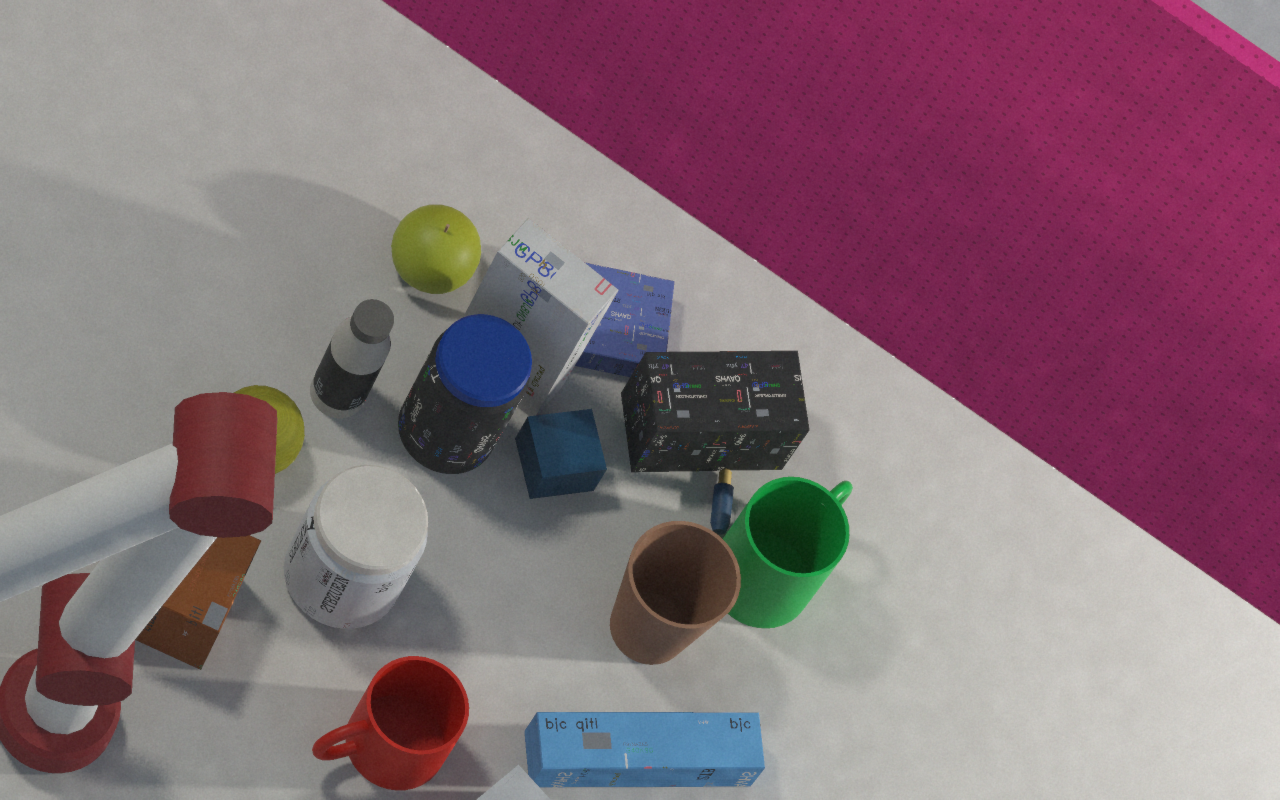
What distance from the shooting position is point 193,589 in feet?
12.125

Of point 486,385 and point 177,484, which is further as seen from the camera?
point 486,385

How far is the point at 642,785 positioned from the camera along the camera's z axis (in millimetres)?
3800

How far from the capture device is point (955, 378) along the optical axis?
14.173 feet

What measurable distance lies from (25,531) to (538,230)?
0.604 m

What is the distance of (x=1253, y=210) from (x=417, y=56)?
2.143 feet

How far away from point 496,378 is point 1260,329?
0.646m

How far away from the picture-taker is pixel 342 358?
3.782 m

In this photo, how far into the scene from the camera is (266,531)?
150.07 inches

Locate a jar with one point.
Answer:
[465,394]

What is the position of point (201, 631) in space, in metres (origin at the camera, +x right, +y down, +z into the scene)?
(-0.312, 0.165, 3.697)

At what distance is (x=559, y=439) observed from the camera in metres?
3.857

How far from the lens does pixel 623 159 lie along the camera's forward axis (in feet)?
14.253

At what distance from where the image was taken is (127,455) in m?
3.809

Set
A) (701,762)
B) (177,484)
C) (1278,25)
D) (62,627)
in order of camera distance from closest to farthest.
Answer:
(177,484) < (62,627) < (701,762) < (1278,25)

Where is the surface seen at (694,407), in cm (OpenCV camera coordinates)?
(4.1, 0.6, 385.5)

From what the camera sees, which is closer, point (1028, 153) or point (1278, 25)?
point (1028, 153)

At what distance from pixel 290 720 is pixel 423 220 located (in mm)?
399
